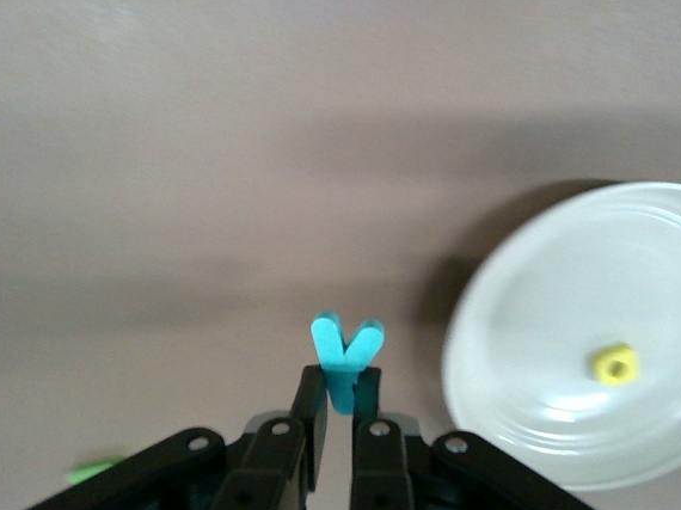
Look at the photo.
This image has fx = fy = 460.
A grasp on the yellow letter requires a jaw opening of about 2.8 cm.
The camera sees the beige plate at a depth of 26.4 cm.
